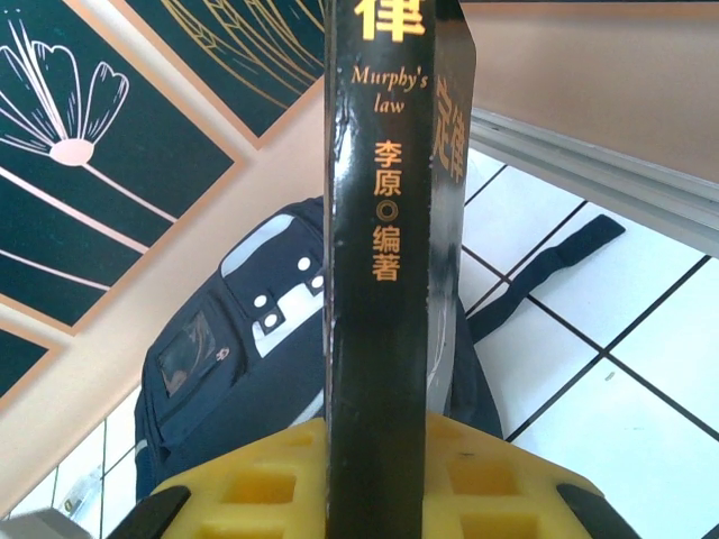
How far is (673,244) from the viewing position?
30.5cm

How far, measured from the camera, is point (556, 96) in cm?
42.7

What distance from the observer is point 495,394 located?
1.048 ft

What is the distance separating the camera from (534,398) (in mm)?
303

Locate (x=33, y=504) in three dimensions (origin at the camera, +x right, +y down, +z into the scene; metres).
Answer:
(-0.453, 0.320, 0.611)

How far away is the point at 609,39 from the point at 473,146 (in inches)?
6.81

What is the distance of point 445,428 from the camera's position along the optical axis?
0.081 metres

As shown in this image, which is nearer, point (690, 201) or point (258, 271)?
point (690, 201)

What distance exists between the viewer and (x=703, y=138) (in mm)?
320

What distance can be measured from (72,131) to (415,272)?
0.552 metres

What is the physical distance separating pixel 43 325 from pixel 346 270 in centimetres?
65.1

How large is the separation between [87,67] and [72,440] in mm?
510

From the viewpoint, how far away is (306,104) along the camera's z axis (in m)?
0.569

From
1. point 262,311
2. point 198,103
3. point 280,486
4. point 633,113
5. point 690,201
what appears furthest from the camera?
point 198,103

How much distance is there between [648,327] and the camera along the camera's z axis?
0.285m

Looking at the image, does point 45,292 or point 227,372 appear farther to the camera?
point 45,292

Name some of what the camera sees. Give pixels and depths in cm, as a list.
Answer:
- backpack [226,372]: 41.6 cm
- black book [382,282]: 5.7 cm

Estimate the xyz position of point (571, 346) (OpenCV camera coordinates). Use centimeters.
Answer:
(14.8, 5.0, 30.7)
